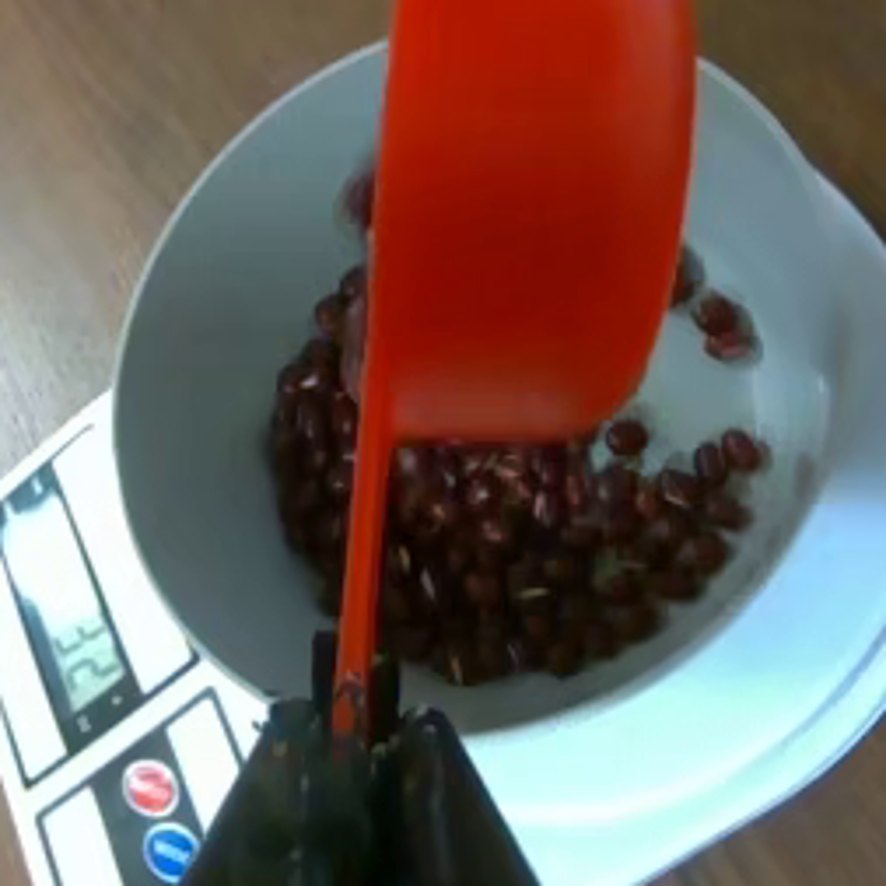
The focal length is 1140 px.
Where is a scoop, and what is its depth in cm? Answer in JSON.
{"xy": [534, 173], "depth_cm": 10.6}
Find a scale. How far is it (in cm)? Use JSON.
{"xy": [120, 719], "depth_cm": 25.0}
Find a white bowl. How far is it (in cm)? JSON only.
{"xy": [253, 250], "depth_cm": 21.4}
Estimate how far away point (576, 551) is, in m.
0.196
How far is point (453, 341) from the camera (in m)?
0.107
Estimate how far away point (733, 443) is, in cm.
19.3
